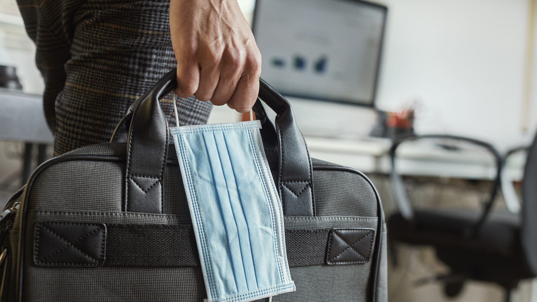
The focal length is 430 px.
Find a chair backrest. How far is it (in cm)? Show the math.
Location: (400, 185)
Opposite edges: (390, 178), (500, 173)
Apparent size = sqrt((500 - 390)^2 + (178 - 173)^2) = 110 px
Physical size: about 38.1 cm
Distance from the camera = focal length * physical size / apparent size = 430 * 38.1 / 110 = 148.9 cm
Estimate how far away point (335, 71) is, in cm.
212.5
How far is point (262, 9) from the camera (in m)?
1.873
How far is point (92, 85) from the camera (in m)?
0.678
